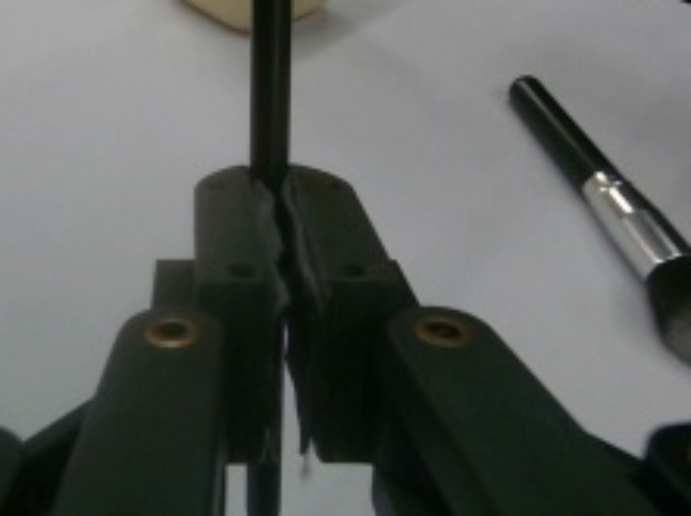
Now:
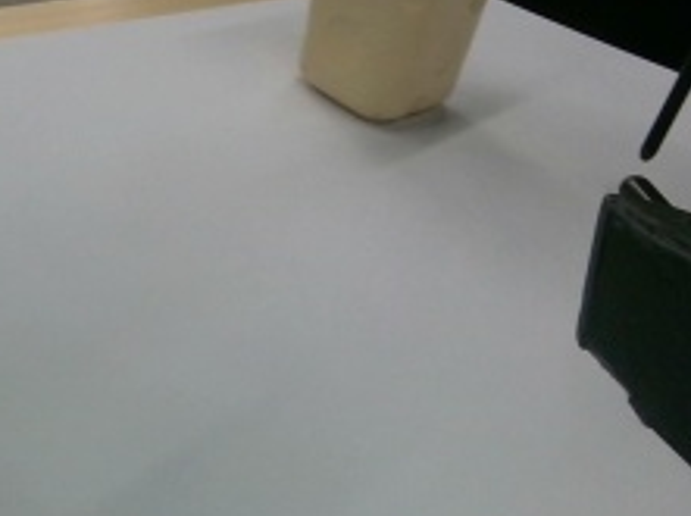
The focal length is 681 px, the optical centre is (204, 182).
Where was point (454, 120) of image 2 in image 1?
[336, 25]
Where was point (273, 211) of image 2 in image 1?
[122, 147]
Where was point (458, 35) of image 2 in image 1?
out of view
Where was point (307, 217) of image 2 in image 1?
[163, 151]
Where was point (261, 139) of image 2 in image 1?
[113, 61]
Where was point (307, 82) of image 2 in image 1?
out of view
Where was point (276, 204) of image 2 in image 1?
[126, 139]
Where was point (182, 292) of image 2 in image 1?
[4, 258]
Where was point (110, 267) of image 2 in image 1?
out of view
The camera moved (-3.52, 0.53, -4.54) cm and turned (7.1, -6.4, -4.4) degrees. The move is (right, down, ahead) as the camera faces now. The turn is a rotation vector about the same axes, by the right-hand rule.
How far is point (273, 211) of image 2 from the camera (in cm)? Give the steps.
In image 1: (122, 147)
Lens distortion: small
Corrected for the turn = (122, 147) rotated by (-7.1, 6.4, 4.4) degrees = (198, 228)
Shift in x = 198 - 273 = -75 px
Pixels from centre = 198 - 204 = -6 px
Depth = (focal length * move right - pixels from centre * move ahead) / shift = (681 * (-3.52) - (-6) * (-4.54)) / (-75) = (-2397.12 - 27.24) / (-75) = -2424.36 / (-75) = 32.3 cm
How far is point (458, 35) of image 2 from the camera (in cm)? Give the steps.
In image 1: out of view, so can't triangulate
Estimated depth ≈ 39.1 cm
